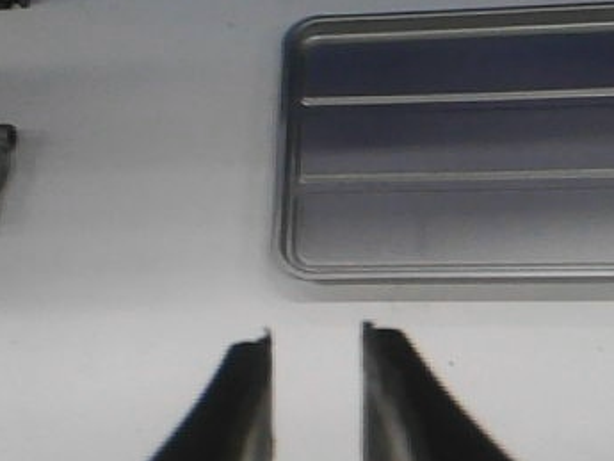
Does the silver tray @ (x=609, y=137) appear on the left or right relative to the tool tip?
The answer is right.

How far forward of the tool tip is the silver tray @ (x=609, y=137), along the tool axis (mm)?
270 millimetres from the fingertips.

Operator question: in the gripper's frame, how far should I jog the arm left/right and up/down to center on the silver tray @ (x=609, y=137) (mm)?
You'd move 131 millimetres right and 56 millimetres down.

